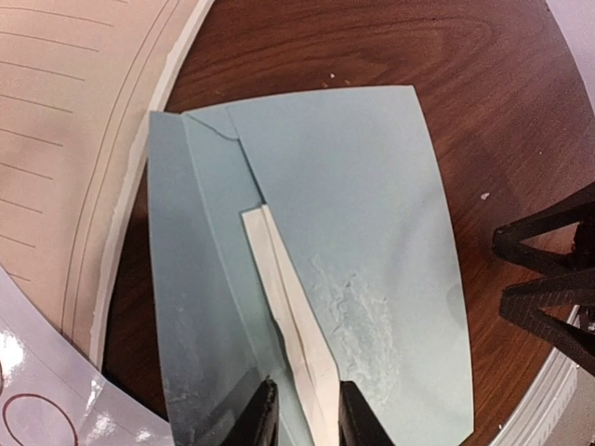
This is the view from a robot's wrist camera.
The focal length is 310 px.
Operator: aligned with the narrow white strip at <312, 364> within 2 centimeters? Write 1 for yes and 0 for no.
Robot: 1
Operator: how far are the fingertips from the pale teal envelope at <339, 162> in cm?
Robot: 8.8 centimeters.
Operator: Estimate how far from the lens the narrow white strip at <312, 364> is. (Unit: cm)
Robot: 11.6 centimeters.
Operator: What's the left-right and up-down distance between where the gripper is pointing and the paper at <57, 401> in cm?
Robot: 9.1 centimeters to the left, then 0.1 centimeters down.
